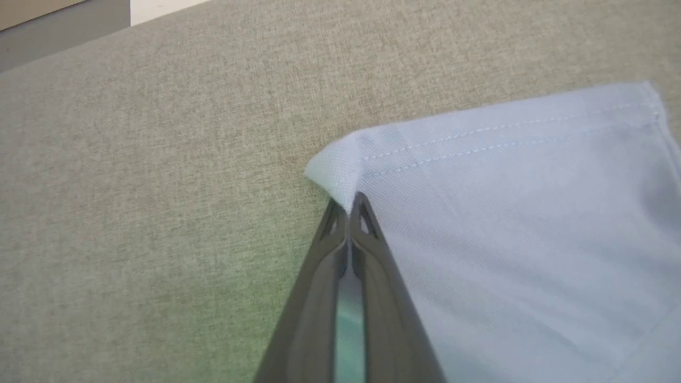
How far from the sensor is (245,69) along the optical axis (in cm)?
11.1

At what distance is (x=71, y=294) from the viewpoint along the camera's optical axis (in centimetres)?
10.0

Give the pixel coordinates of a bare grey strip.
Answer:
(59, 37)

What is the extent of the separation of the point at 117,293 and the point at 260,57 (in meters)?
0.11

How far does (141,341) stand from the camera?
9.7cm

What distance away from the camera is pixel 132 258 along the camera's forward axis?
0.10 m

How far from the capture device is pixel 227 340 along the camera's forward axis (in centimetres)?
9.5

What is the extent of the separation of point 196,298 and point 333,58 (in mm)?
110

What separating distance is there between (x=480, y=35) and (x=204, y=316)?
0.520 feet

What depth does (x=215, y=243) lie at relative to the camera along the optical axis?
10.0cm

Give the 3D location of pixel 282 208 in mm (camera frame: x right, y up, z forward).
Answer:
(-21, -10, 101)

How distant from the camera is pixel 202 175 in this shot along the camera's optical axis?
4.12 inches

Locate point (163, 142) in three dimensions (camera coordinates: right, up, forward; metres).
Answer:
(-0.073, 0.016, 0.108)

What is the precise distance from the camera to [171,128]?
10.9 centimetres

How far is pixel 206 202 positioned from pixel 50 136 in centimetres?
8.1

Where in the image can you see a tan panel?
(32, 8)
